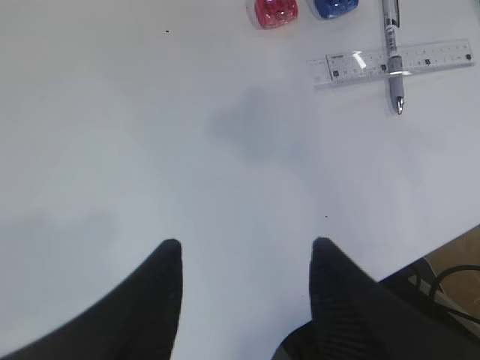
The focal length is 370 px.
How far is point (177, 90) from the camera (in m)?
0.340
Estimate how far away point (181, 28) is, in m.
0.352
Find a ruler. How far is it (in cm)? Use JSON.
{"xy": [394, 61], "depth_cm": 35.4}
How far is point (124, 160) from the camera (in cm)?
32.3
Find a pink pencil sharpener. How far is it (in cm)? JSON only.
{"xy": [274, 11], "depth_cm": 34.7}
